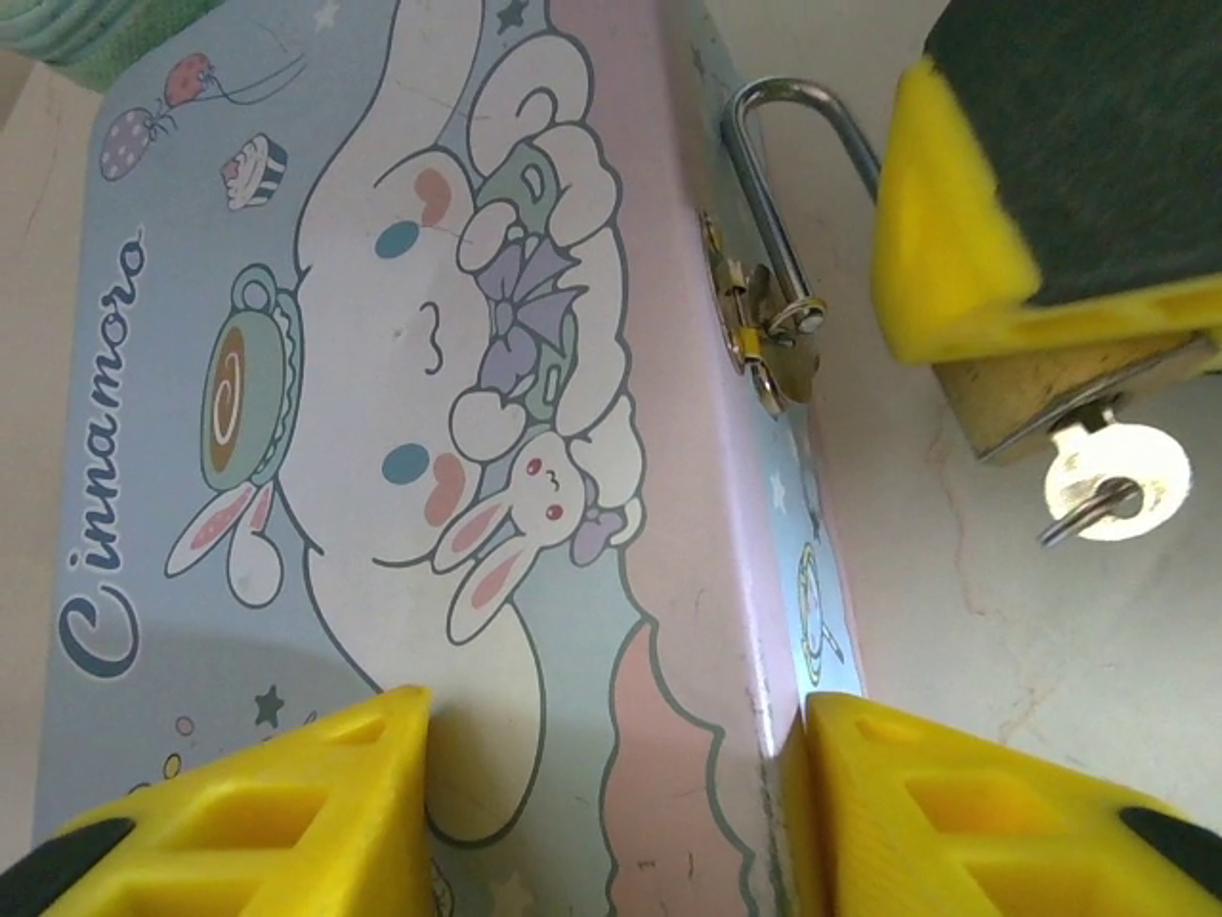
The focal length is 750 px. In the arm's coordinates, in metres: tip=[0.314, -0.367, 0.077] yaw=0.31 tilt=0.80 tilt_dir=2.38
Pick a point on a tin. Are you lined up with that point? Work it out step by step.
Tin: at (384, 383)
Where the gripper would land if it went straight down: (624, 737)
Gap right in the picture ≈ -0.030 m
Gap up in the picture ≈ 0.046 m
Picture right, in the arm's axes = (cos(yaw), sin(yaw)) = (cos(0.31), sin(0.31)) = (0.952, 0.305)
Picture up, in the arm's axes = (-sin(yaw), cos(yaw)) = (-0.305, 0.952)
Move = gap right × picture right + gap up × picture up = -0.030 × (0.952, 0.305) + 0.046 × (-0.305, 0.952) = (-0.043, 0.035) m
New position = tip + move = (0.314, -0.367) + (-0.043, 0.035) = (0.271, -0.332) m
Distance to move = √((-0.043)² + 0.035²) = 0.055 m
Lined up (within 0.02 m)? 0.055 ≥ 0.02, so no
